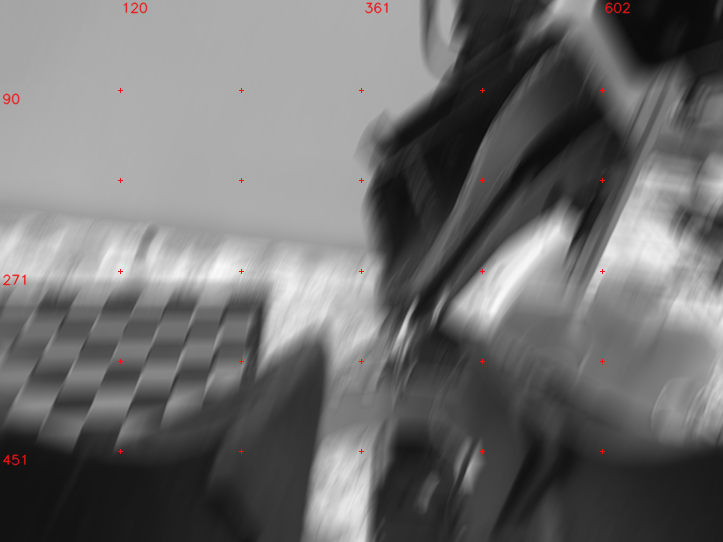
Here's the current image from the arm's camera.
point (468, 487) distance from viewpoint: 46.5 cm
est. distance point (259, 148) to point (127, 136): 18.6 cm
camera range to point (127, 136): 71.4 cm
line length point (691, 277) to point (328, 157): 67.5 cm
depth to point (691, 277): 82.3 cm
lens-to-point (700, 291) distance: 78.5 cm
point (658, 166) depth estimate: 123.0 cm
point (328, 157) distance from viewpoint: 70.6 cm
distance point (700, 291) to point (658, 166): 58.4 cm
